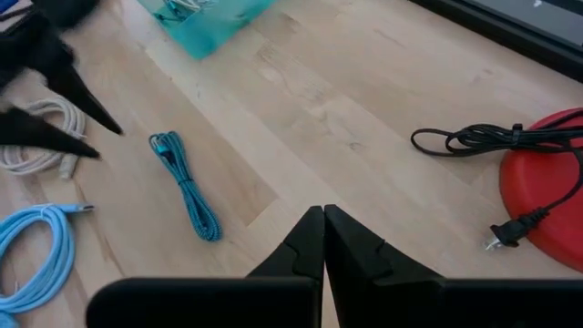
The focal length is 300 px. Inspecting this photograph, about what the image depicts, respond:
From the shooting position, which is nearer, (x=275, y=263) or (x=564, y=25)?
(x=275, y=263)

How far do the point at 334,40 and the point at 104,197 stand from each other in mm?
367

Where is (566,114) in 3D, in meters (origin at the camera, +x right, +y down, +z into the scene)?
(0.250, -0.047, 0.266)

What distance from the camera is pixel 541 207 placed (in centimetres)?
23.7

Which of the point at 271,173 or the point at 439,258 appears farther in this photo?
the point at 271,173

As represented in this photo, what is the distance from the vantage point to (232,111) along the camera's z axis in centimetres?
38.5

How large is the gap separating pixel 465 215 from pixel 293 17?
34.2 cm

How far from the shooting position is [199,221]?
12.74 inches

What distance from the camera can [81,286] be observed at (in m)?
0.34

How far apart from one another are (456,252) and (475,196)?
2.27 inches

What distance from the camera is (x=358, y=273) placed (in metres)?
0.07

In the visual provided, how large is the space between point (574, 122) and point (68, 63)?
42.7cm

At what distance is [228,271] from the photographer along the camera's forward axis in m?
0.31

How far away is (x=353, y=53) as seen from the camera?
375 millimetres

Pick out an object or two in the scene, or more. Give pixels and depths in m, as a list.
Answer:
- red lamp (547, 182): 0.240 m

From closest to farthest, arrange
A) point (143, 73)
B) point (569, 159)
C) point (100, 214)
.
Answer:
point (569, 159), point (100, 214), point (143, 73)

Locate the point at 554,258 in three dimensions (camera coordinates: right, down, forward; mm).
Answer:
(218, 77, 242)

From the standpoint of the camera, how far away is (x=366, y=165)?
1.032 ft
